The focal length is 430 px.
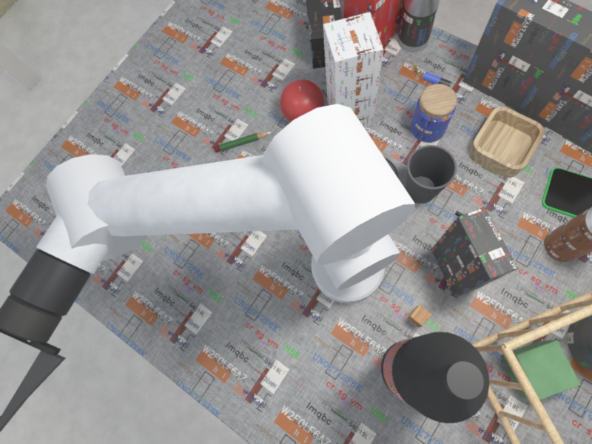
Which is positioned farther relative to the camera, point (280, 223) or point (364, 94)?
point (364, 94)

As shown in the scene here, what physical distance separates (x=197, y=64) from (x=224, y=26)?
102 mm

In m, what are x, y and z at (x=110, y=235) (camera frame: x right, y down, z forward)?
(-0.211, 0.016, 0.488)

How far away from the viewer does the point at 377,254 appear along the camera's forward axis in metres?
0.483

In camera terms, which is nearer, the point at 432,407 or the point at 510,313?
the point at 432,407

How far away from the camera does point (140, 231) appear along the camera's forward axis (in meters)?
0.455

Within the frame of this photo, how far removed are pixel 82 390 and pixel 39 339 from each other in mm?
1354

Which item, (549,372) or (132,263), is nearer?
(549,372)

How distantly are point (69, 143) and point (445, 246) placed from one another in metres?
0.724

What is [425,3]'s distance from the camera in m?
0.718

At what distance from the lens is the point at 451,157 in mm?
656

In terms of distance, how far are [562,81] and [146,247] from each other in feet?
2.383

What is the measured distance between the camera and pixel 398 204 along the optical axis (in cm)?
30.5

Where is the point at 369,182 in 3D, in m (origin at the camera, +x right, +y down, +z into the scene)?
(0.053, -0.028, 0.307)

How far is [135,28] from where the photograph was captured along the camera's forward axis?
210.2 cm

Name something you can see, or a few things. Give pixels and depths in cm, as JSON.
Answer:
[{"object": "block", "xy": [419, 316], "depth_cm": 64.6}, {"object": "box", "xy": [353, 64], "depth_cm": 61.2}, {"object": "cup", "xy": [429, 172], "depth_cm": 72.7}]

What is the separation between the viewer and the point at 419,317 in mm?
645

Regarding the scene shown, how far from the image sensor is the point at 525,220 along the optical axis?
27.85 inches
